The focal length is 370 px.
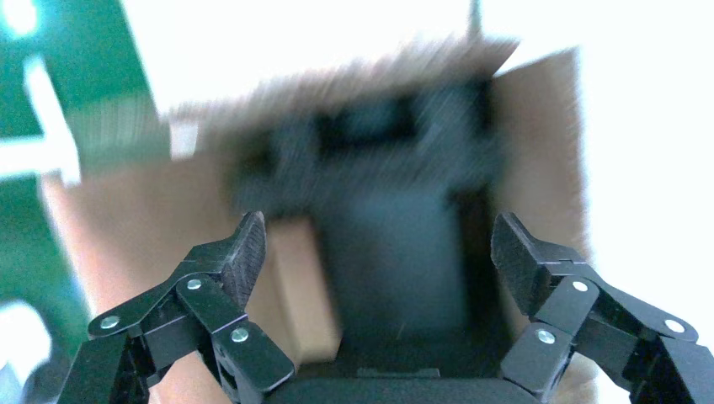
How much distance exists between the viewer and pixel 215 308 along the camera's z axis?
97mm

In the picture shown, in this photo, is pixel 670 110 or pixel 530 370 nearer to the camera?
pixel 530 370

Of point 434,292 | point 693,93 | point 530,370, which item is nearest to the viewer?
point 530,370

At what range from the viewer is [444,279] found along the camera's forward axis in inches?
16.99

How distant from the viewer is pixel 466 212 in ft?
1.295

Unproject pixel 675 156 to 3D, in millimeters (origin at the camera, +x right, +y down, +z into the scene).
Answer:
(284, -44, 324)

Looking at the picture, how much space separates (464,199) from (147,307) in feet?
1.105

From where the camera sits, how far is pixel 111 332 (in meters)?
0.089

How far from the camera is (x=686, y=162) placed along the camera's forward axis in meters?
0.325

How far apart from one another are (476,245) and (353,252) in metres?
0.142

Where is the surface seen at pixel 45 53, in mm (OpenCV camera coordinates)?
(-340, -167, 396)

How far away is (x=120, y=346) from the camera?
84 mm

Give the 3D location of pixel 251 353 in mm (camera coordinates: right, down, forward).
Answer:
(-24, 33, 82)

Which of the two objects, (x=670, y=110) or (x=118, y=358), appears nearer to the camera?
(x=118, y=358)

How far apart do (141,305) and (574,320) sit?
114 mm

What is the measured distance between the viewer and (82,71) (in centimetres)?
39.8

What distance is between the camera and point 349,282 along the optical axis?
0.450m

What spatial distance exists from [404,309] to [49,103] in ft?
1.592

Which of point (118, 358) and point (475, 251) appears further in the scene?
point (475, 251)

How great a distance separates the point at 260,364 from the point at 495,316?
41.7 cm

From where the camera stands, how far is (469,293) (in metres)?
0.432

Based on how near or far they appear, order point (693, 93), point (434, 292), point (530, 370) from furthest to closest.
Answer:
point (434, 292)
point (693, 93)
point (530, 370)

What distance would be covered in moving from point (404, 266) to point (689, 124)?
11.70 inches
